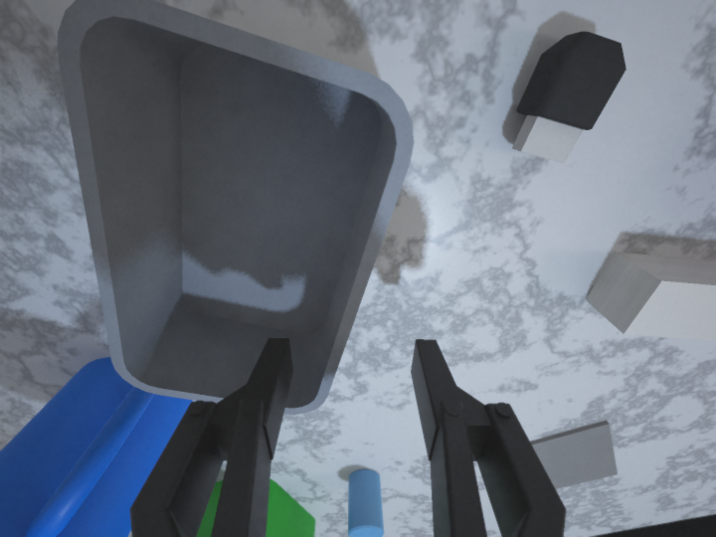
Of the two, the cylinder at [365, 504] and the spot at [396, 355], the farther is the cylinder at [365, 504].
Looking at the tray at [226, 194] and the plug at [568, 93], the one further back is the tray.
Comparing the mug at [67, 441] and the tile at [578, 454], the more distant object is the tile.
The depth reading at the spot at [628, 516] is 299 millimeters.
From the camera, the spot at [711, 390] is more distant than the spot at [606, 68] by 108 millimeters.
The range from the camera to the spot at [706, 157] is 127 millimeters.
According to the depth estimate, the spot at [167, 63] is 97 millimeters from the camera.
